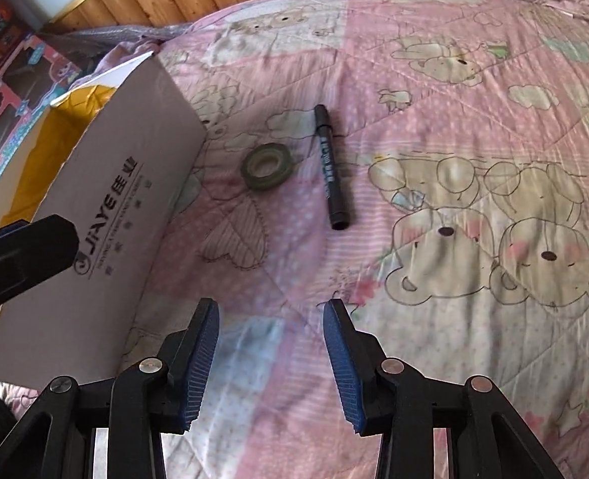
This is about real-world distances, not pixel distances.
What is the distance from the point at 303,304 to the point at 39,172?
1.272 feet

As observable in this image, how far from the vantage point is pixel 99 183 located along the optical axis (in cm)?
19.8

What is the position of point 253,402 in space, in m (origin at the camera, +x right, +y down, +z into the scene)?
(-0.025, 0.108, 0.183)

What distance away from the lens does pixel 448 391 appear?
2.72 inches

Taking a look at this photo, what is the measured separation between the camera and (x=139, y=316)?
0.791 ft

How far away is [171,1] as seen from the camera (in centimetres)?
49.4

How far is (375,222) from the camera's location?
0.221m

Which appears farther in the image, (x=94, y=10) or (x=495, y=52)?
(x=94, y=10)

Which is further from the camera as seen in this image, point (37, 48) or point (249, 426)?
point (37, 48)

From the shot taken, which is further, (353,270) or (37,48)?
(37,48)

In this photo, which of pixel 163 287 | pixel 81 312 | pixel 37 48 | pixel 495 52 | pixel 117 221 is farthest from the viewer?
pixel 37 48

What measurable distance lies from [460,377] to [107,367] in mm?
263

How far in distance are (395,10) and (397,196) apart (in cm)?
35.7

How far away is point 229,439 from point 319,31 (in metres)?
0.487

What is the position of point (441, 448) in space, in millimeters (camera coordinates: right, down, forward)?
(85, 117, 130)

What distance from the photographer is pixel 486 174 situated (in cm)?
21.0

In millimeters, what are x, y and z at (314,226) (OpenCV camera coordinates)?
(15, -10, 234)

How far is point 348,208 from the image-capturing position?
23.3 centimetres

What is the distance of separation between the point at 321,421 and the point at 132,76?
30.1 cm

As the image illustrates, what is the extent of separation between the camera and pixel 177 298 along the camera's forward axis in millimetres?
237

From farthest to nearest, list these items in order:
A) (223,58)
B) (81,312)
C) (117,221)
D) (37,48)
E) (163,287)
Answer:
(37,48) → (223,58) → (163,287) → (117,221) → (81,312)

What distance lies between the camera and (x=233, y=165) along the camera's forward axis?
28.9 cm

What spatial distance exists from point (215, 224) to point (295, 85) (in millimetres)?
190
